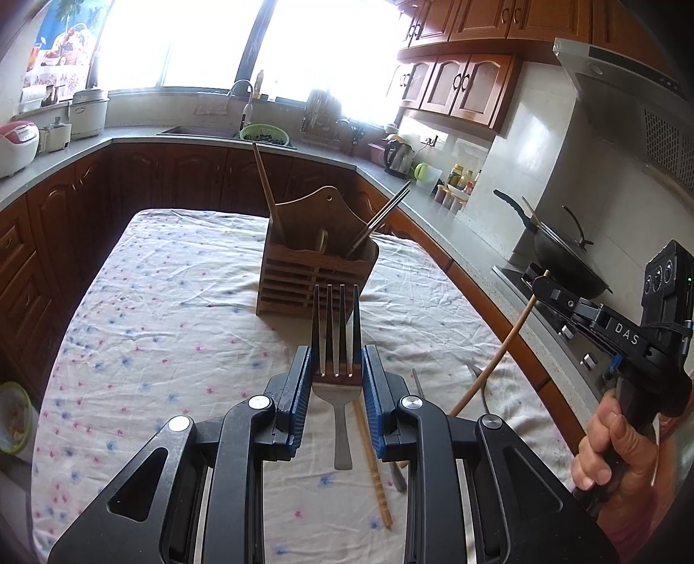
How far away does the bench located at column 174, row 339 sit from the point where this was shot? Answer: 29.0 centimeters
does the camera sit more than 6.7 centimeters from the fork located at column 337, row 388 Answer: Yes
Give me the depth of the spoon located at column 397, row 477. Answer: 23.1 centimeters
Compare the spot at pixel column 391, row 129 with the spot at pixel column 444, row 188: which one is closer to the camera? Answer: The spot at pixel column 444, row 188
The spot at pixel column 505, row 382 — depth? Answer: 40.0 centimeters
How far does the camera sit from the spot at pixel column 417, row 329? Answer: 45.7 centimeters
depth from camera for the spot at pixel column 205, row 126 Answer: 144.6 centimeters
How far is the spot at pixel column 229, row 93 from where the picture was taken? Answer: 136.1 centimeters
